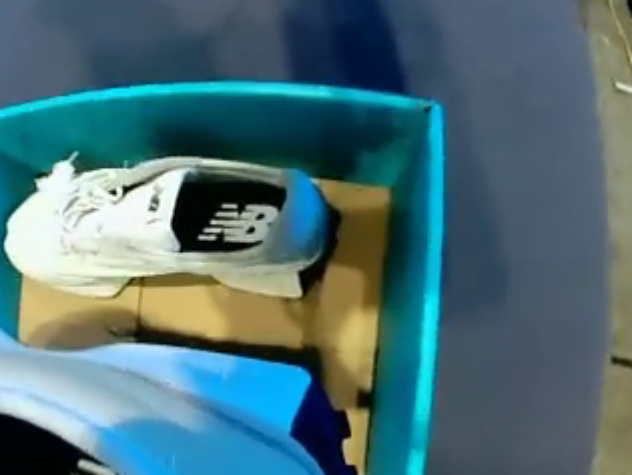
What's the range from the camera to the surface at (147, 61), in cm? 41.2 cm
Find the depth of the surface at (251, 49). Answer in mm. 412 mm
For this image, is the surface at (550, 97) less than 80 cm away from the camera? yes
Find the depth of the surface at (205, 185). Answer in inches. 12.5 in
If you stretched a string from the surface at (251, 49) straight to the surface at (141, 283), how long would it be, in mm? 258 mm
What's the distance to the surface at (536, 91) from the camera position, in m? 0.406 m
